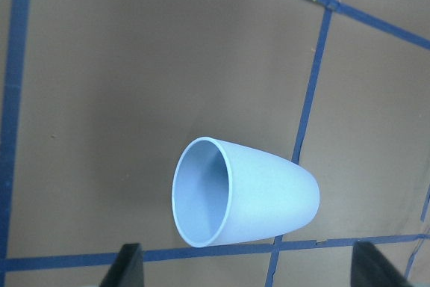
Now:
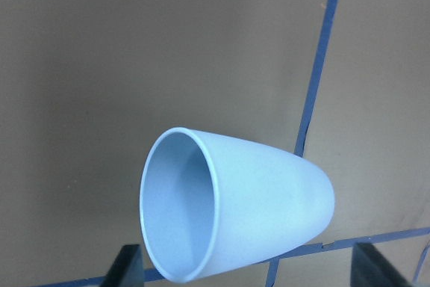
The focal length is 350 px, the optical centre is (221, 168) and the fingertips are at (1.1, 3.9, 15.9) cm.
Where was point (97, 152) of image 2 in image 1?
[142, 156]
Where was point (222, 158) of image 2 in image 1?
[236, 160]
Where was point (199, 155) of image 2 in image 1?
[219, 158]
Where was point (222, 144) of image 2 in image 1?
[236, 150]
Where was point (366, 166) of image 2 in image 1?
[352, 176]
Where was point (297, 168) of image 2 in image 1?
[293, 172]
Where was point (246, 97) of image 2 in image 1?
[254, 117]
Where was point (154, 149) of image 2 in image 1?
[186, 152]
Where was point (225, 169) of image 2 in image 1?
[238, 168]
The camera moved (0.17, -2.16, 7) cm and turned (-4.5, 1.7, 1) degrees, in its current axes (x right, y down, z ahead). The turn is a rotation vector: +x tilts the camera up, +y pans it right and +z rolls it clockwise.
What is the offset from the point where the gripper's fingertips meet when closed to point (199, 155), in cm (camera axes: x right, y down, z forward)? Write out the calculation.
Same point in image 1: (219, 158)
Lens distortion: small
Without the rotation = (219, 158) rotated by (4.5, -1.7, -1) degrees = (208, 130)
Parallax in y = 130 - 155 = -25 px
Pixels from centre = 130 - 168 = -38 px
Depth = (focal length · move down - pixels from centre · move ahead) / parallax = (350 · (-2.16) - (-38) · 7) / (-25) = (-756 - (-266)) / (-25) = -490 / (-25) = 19.6 cm
Right of the camera = (x - centre x) · depth / focal length = (199 - 221) · 19.6 / 350 = -1.2 cm
Down from the camera = (y - centre y) · depth / focal length = (155 - 168) · 19.6 / 350 = -0.7 cm
Offset = (right, down, depth) - fingertips = (-1.2, -0.7, 19.6) - (1.1, 3.9, 15.9) = (-2.3, -4.6, 3.7) cm
Between the fingers? no
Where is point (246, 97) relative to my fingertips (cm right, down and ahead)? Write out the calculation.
Same point in image 1: (254, 117)
Lens distortion: small
Without the rotation = (254, 117) rotated by (4.5, -1.7, -1) degrees = (243, 88)
Parallax in y = 88 - 97 = -9 px, too small to triangulate
Estimated depth ≈ 23.6 cm
Right of the camera = (x - centre x) · depth / focal length = (246 - 221) · 23.6 / 350 = 1.7 cm
Down from the camera = (y - centre y) · depth / focal length = (97 - 168) · 23.6 / 350 = -4.8 cm
Offset = (right, down, depth) - fingertips = (1.7, -4.8, 23.6) - (1.1, 3.9, 15.9) = (0.6, -8.7, 7.7) cm
Between the fingers? no
